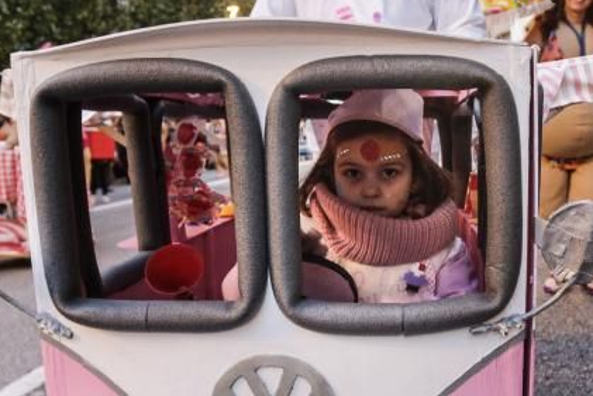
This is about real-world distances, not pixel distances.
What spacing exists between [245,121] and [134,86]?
0.24 m

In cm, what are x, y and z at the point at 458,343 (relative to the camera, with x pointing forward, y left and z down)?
(152, -33, 30)

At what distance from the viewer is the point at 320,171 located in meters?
2.11

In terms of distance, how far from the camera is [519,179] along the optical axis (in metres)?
1.50

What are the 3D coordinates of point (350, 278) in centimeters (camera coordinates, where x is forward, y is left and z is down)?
(186, -13, 20)

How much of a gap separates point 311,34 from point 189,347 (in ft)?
2.24

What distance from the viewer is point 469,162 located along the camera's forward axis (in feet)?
9.28

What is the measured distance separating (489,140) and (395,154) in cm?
52

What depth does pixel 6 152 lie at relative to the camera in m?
8.55

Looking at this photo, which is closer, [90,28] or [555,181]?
[555,181]

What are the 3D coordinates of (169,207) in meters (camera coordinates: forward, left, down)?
(2.86, 0.45, 0.04)

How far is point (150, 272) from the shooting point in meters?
2.26

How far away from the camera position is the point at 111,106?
7.55ft

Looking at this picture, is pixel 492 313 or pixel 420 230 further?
pixel 420 230

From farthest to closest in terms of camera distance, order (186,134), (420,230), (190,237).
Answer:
(186,134), (190,237), (420,230)

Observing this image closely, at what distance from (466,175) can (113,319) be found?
158 centimetres

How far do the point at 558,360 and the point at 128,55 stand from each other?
9.86ft

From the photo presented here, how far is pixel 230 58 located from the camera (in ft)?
5.12

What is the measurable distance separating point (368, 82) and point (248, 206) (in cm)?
35

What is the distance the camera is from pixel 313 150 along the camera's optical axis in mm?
3508

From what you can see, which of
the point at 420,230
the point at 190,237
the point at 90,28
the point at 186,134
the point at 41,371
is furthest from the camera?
the point at 90,28

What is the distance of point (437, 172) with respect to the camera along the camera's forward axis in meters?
2.07

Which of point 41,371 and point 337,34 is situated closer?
point 337,34
